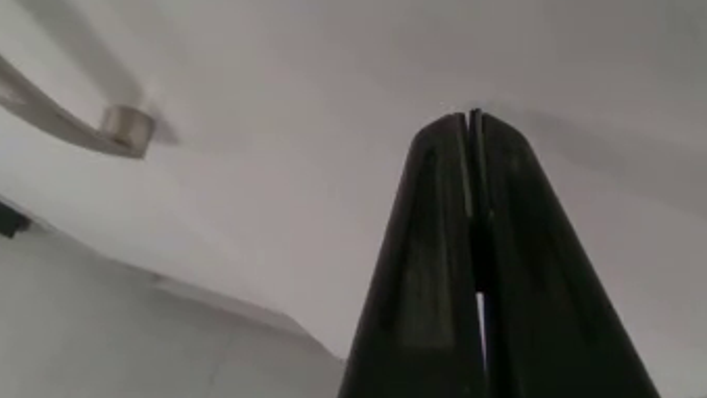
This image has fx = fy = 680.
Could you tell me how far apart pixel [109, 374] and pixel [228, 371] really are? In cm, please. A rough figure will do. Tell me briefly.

The estimated distance from pixel [228, 371] to pixel [109, 374] is 16 centimetres.

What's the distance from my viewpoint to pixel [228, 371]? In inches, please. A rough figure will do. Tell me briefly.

The distance from the camera to pixel [228, 371] is 34 inches.

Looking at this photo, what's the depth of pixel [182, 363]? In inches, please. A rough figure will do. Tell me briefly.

The camera is separated from pixel [182, 363] by 34 inches.

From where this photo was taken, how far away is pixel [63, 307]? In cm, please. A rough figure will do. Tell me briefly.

The camera is separated from pixel [63, 307] by 93 centimetres.

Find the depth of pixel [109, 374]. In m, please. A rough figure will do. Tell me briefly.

Pixel [109, 374] is at a depth of 0.89 metres.

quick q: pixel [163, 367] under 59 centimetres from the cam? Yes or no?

no

